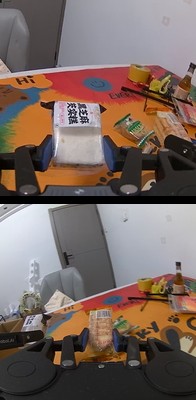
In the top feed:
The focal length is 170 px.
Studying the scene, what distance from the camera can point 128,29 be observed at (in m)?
1.151

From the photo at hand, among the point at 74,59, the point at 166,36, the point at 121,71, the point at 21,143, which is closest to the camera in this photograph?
the point at 21,143

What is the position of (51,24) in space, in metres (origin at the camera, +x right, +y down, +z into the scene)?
(-0.528, -0.874, 1.852)

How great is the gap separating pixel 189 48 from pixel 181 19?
0.170m

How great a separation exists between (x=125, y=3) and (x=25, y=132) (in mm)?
1165

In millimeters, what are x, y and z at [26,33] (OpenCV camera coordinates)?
(-393, -367, 861)

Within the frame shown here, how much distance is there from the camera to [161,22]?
923 mm

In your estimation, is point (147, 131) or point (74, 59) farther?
point (74, 59)

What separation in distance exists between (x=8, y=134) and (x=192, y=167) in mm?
307

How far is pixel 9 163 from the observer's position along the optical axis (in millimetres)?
89

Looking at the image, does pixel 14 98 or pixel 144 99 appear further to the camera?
pixel 144 99

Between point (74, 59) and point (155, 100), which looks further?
point (74, 59)

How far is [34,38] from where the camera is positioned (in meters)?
1.828

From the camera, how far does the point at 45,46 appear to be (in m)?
1.963

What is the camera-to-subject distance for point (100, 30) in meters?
1.392

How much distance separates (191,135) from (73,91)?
359 mm

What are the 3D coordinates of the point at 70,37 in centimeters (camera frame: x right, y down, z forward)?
(-29.8, -67.2, 182.2)

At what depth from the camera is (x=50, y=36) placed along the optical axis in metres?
1.932

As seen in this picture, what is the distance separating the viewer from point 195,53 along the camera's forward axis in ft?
2.603

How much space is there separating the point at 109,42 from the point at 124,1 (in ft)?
1.168

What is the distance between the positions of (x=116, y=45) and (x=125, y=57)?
0.444 ft

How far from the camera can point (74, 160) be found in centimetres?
12.9

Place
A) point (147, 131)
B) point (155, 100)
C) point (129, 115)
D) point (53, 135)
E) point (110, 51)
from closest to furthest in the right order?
1. point (53, 135)
2. point (147, 131)
3. point (129, 115)
4. point (155, 100)
5. point (110, 51)
